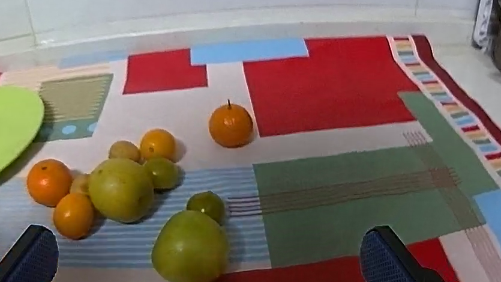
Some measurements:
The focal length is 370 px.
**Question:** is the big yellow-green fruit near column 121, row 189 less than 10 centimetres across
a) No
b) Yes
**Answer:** b) Yes

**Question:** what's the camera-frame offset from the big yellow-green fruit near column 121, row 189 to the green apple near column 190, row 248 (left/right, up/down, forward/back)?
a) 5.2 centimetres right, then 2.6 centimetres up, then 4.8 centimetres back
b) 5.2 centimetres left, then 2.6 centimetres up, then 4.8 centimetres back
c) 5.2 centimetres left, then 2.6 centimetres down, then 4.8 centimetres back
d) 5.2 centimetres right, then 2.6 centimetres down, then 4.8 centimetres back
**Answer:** d) 5.2 centimetres right, then 2.6 centimetres down, then 4.8 centimetres back

